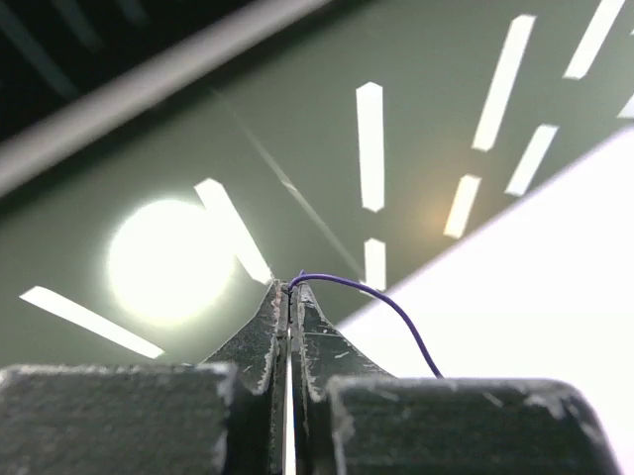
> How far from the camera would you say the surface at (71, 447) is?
About 2.9 cm
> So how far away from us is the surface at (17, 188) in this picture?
About 71.4 cm
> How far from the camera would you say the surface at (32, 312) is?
About 63.9 cm
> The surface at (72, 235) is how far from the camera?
About 68.8 cm
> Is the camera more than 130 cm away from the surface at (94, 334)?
No
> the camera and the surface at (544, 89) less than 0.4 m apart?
No
